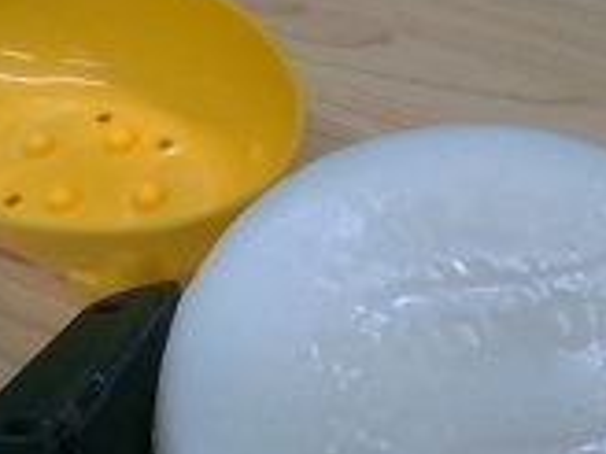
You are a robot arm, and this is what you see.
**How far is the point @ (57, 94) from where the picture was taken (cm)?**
21.7

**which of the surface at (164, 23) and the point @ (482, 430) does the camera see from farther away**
surface at (164, 23)

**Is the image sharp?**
No, it looks soft and a little blurry.

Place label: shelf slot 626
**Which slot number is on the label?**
Slot 626

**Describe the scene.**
A smooth, rounded white object with a shiny, uneven surface fills much of the right side. Behind it to the left is a yellow dish with small holes and raised bumps inside, on a light wood-grain surface. A dark gripper finger reaches in from the lower left.

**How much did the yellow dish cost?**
Can't tell from the photo.

